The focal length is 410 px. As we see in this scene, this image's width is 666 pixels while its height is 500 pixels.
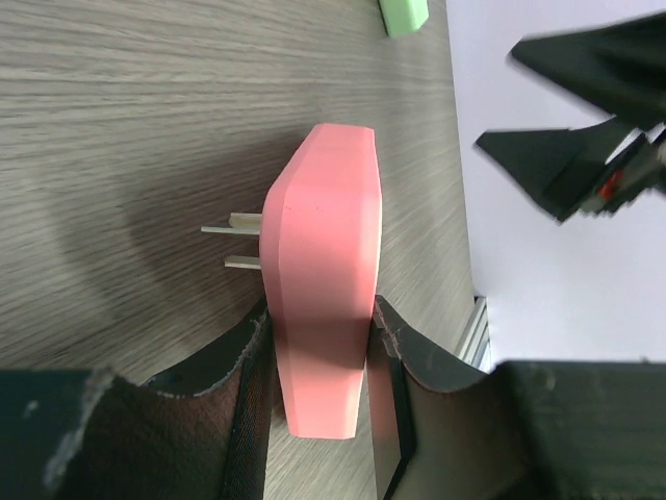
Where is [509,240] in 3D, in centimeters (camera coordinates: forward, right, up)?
(56.5, 24.3, 1.7)

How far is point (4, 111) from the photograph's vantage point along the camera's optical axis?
101 mm

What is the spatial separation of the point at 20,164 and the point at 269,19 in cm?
13.4

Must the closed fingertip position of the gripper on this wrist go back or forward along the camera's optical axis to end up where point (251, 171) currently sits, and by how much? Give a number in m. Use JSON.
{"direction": "forward", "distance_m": 0.031}

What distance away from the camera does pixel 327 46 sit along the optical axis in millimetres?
238

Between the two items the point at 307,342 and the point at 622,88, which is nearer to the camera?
the point at 307,342

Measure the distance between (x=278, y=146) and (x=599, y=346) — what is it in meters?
0.573

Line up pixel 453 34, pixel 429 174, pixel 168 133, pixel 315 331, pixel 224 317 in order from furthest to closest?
pixel 453 34 > pixel 429 174 > pixel 224 317 > pixel 168 133 > pixel 315 331

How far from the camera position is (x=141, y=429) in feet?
0.143

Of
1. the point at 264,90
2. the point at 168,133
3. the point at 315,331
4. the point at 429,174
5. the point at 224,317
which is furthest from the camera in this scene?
the point at 429,174

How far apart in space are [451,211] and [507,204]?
12.3 centimetres

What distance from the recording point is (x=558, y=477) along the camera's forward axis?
3.3 cm

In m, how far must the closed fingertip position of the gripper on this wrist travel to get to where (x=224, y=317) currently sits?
0.044

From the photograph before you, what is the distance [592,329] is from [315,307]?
585mm

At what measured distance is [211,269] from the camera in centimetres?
15.9

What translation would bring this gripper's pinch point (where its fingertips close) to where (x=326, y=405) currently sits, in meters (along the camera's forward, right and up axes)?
(0.006, 0.000, -0.040)

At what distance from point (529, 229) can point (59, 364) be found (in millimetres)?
556

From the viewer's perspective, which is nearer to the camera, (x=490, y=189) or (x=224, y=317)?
(x=224, y=317)

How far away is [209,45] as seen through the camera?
0.160 metres

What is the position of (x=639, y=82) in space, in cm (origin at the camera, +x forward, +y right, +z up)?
(18.4, 13.9, 7.7)

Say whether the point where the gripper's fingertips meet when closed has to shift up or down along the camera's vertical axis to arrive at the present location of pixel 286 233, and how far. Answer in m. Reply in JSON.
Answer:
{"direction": "up", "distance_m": 0.023}

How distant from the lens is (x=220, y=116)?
0.540ft

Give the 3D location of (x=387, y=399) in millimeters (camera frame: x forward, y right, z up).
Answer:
(90, 12, -33)

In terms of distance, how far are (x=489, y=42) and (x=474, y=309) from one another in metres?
0.349

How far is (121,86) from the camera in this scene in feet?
0.420

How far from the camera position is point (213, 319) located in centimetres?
16.0

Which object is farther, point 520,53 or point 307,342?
point 520,53
